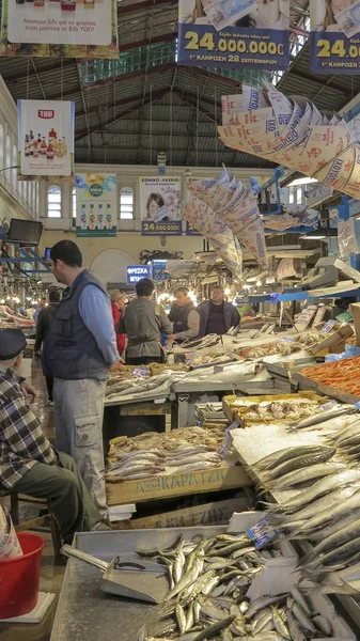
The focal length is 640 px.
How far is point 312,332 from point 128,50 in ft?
59.4

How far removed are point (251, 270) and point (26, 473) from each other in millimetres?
11667

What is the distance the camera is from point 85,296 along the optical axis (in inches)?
186

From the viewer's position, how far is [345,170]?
634cm

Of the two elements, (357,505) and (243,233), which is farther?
(243,233)

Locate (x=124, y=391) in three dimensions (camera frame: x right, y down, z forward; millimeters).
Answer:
(-576, 736, 6629)

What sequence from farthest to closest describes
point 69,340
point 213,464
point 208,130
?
point 208,130 → point 69,340 → point 213,464

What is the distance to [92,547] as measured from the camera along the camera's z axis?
10.1 ft

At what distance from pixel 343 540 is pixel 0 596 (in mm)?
2141

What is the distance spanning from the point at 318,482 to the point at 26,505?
3.91 m

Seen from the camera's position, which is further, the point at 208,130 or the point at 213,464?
the point at 208,130

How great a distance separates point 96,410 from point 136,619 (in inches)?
92.3

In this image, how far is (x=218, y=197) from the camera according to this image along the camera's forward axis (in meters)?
9.62

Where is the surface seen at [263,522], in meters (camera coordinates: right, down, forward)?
(0.37, 0.89, 2.82)

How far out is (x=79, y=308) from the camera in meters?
4.73

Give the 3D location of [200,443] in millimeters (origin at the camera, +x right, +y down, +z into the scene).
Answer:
(144, 873, 4527)

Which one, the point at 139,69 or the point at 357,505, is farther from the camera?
the point at 139,69

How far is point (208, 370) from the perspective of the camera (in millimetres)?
7328

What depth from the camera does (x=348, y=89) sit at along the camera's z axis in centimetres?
2125

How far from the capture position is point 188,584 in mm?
2615

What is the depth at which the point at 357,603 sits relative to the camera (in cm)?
198

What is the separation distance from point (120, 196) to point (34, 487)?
33.9 metres

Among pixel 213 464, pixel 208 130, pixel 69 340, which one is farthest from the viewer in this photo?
pixel 208 130
